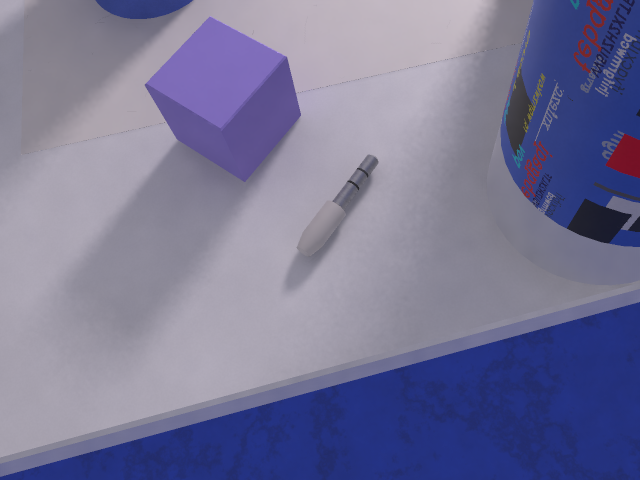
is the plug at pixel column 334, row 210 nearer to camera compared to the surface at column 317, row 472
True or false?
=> true
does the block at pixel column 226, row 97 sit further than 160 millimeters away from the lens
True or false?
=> true
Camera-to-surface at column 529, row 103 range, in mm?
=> 192 millimeters
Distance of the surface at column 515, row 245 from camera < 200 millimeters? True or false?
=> false
